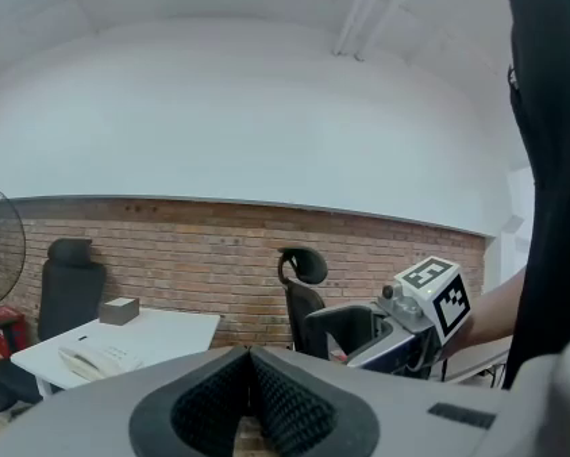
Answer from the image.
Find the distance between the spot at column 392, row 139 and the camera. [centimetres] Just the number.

146.1

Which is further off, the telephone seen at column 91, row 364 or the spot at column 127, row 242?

spot at column 127, row 242

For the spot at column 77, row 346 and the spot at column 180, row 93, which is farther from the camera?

spot at column 180, row 93

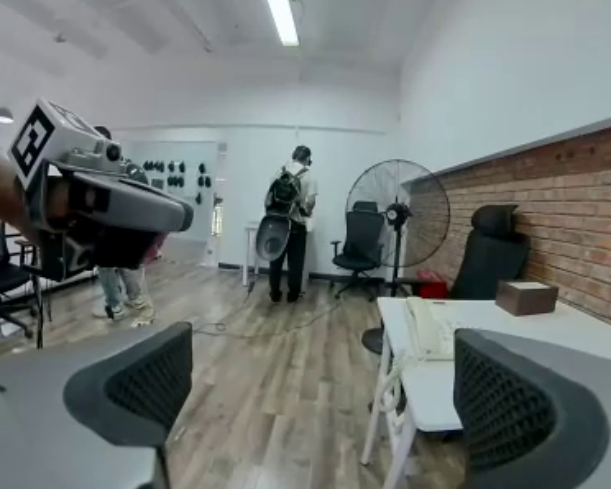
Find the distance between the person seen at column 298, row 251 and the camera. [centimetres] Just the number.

277.2

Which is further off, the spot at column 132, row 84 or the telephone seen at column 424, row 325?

spot at column 132, row 84

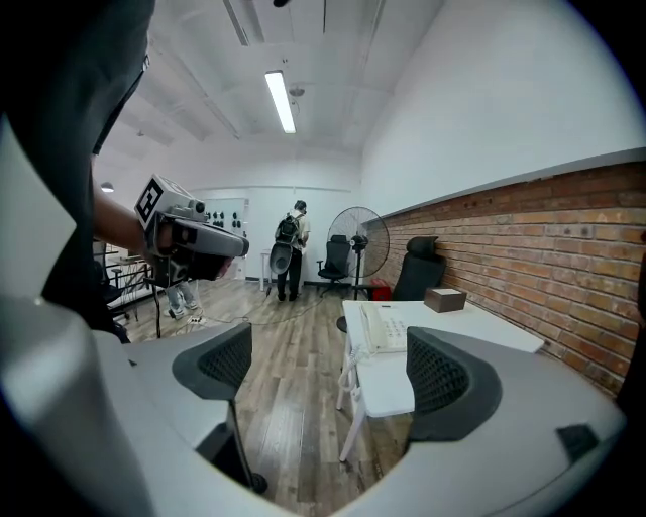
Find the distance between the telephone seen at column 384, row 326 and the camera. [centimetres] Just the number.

44.4

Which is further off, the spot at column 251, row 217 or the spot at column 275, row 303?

spot at column 251, row 217

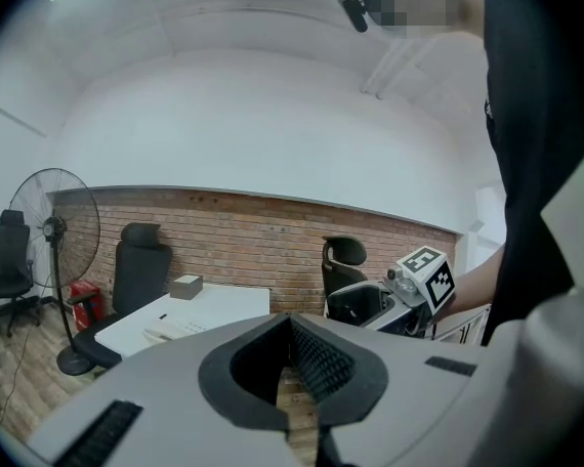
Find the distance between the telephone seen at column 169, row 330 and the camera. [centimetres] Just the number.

32.7

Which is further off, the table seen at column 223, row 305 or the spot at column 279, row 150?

spot at column 279, row 150

